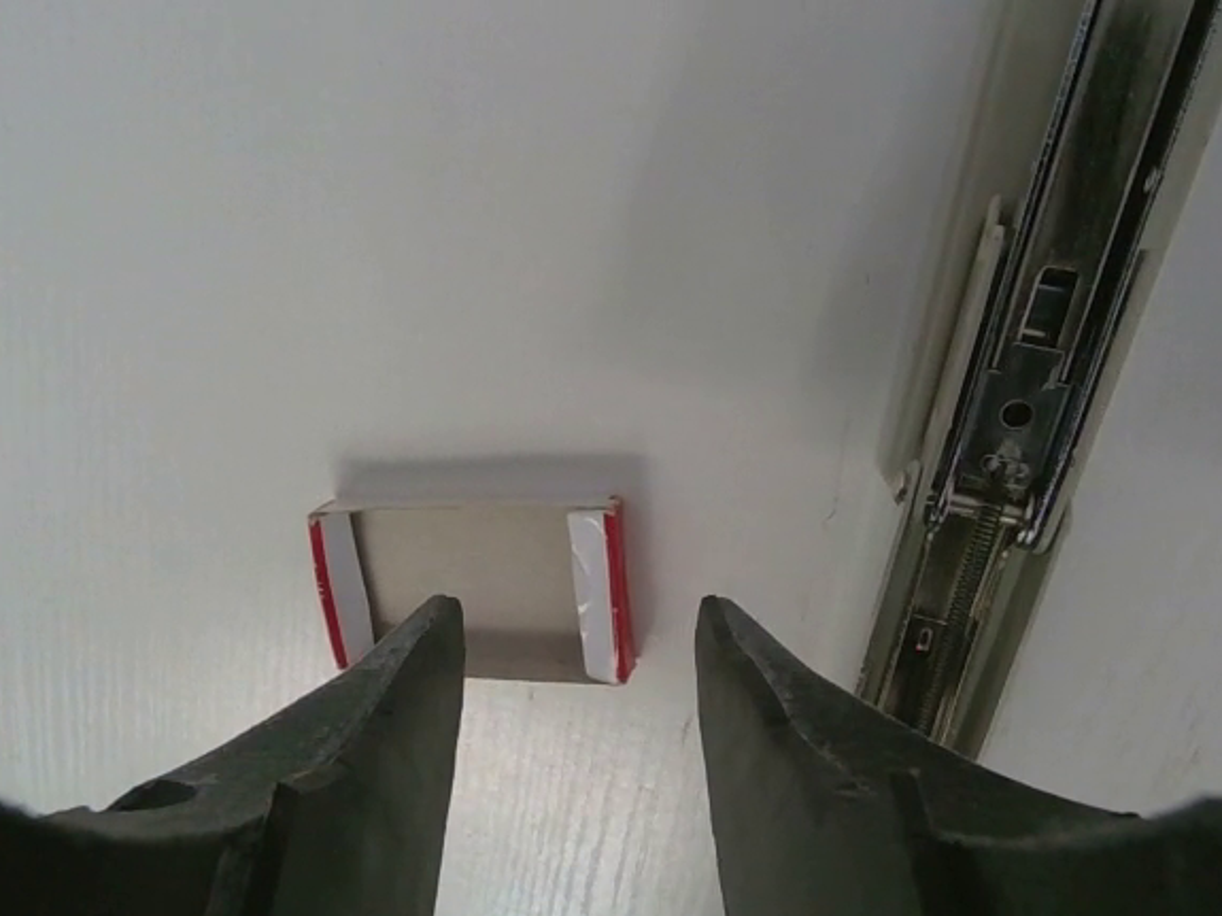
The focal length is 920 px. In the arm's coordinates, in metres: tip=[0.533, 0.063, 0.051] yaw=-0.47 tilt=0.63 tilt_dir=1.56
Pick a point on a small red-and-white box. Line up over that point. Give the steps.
Small red-and-white box: at (525, 557)
Going straight down, the gripper lands at: (634, 539)
Offset right in the picture ≈ -0.025 m
Offset up in the picture ≈ -0.008 m
Picture right, in the arm's axes = (cos(yaw), sin(yaw)) = (cos(-0.47), sin(-0.47)) = (0.892, -0.453)
Picture up, in the arm's axes = (-sin(yaw), cos(yaw)) = (0.453, 0.892)
Move = offset right × picture right + offset up × picture up = -0.025 × (0.892, -0.453) + (-0.008) × (0.453, 0.892) = (-0.026, 0.004) m
New position = tip + move = (0.533, 0.063) + (-0.026, 0.004) = (0.507, 0.067) m
Distance to move = √((-0.026)² + 0.004²) = 0.026 m
Lined up already (within 0.02 m)? 0.026 ≥ 0.02, so no
